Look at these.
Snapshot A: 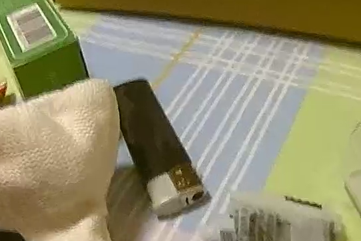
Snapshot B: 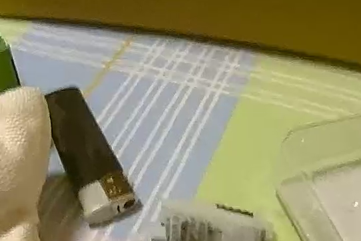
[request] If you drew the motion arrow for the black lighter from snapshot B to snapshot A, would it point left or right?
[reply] right
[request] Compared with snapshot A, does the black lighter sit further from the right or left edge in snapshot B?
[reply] right
